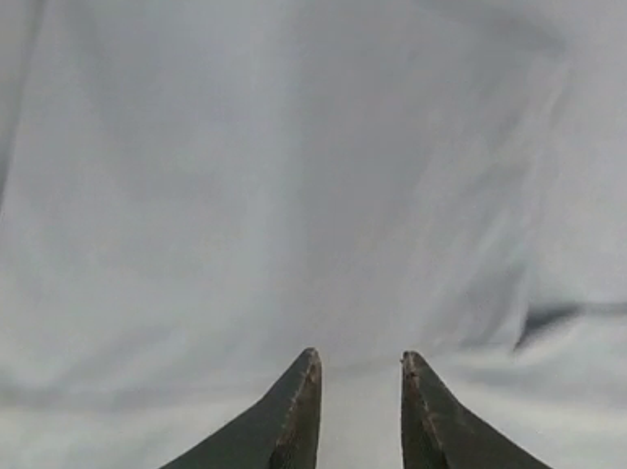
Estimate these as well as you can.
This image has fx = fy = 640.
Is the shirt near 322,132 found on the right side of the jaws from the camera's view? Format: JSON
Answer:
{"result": false}
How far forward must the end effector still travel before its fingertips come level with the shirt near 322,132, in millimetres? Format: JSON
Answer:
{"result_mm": 122}
